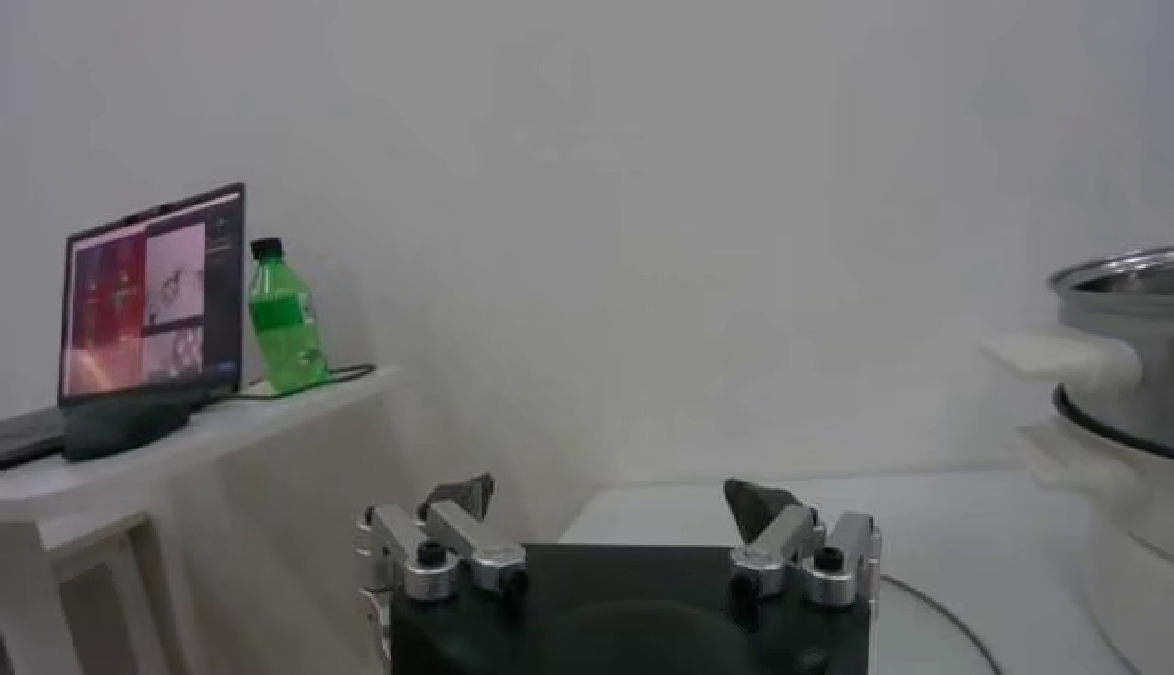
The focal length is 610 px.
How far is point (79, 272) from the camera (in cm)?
88.1
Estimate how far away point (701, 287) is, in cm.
68.6
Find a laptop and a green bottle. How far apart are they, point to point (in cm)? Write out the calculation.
Laptop: pixel (158, 312), depth ~ 78.1 cm
Green bottle: pixel (285, 320), depth ~ 64.5 cm
Gap across the image ~ 23.7 cm
Depth gap = 78.1 - 64.5 = 13.6 cm
Total distance = sqrt(gap across the image**2 + depth gap**2) = sqrt(23.7**2 + 13.6**2) = 27.3 cm
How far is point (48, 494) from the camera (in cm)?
40.8
